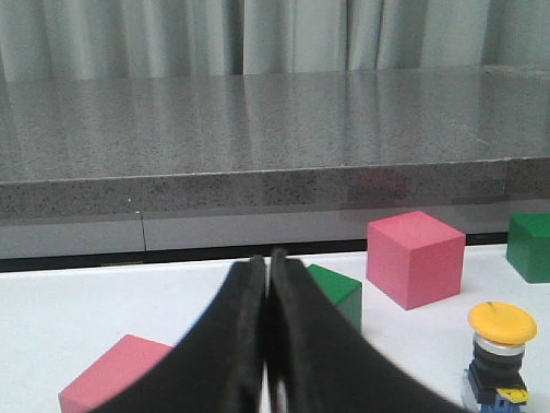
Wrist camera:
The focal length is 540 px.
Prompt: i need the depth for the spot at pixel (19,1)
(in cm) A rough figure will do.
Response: Around 105 centimetres.

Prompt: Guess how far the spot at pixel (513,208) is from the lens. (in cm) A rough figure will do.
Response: Around 55 centimetres.

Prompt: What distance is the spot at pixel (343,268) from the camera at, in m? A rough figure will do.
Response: Around 0.54 metres.

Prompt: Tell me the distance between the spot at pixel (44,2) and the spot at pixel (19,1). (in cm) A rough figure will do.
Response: Around 5 centimetres.

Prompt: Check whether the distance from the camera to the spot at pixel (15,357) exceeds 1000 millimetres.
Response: No.

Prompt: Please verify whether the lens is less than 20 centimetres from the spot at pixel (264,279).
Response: Yes.

